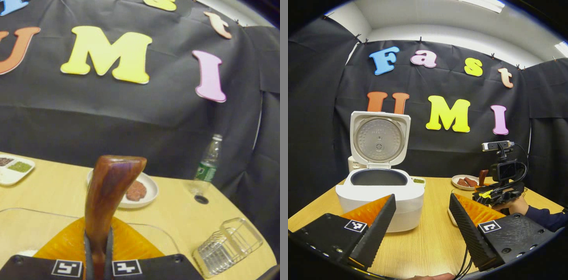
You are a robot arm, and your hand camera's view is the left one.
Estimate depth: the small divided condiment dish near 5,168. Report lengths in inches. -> about 12.3 in
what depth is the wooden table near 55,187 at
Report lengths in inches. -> about 13.3 in
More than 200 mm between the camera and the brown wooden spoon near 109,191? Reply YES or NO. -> NO
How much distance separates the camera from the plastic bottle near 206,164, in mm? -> about 496 mm
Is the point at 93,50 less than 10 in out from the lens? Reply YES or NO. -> NO
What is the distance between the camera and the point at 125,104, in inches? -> about 24.2 in
